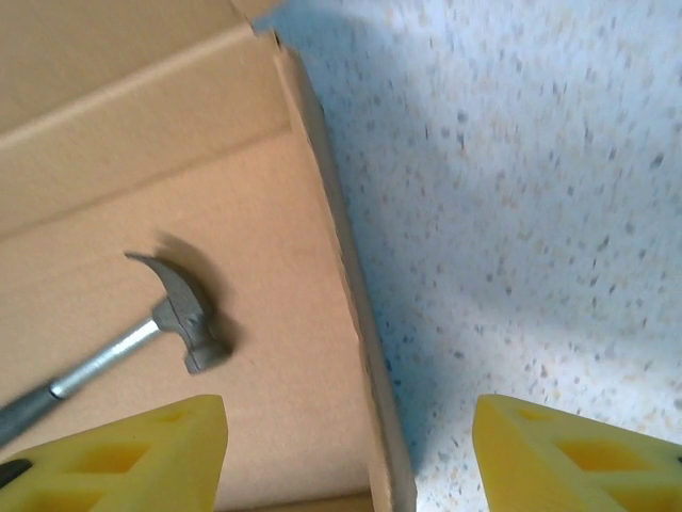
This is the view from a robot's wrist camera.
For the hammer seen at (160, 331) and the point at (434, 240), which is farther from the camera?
The hammer seen at (160, 331)
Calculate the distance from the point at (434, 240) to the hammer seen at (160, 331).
13.2 cm
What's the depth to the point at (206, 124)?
18.0 cm
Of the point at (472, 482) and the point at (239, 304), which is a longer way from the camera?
The point at (239, 304)
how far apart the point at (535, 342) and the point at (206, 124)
16.1 cm
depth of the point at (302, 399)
17.6 cm
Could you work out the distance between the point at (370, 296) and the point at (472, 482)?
8.0 cm
